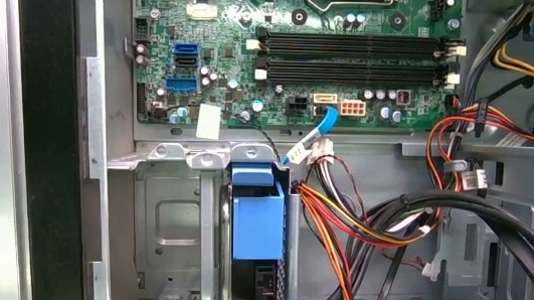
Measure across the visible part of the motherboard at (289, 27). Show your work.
True size ≈ 24.6 cm
Endpoints: (135, 25), (459, 30)
Apparent size = √((459 - 135)² + (30 - 25)²) = 324 px
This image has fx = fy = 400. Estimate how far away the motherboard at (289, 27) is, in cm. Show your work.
Distance = focal length × true size / apparent size = 400 × 24.6 / 324 = 30.4 cm
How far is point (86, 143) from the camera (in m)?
0.148
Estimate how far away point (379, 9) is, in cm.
29.9
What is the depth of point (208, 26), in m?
0.294
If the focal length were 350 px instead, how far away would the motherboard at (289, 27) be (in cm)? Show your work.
Distance = focal length × true size / apparent size = 350 × 24.6 / 324 = 26.6 cm
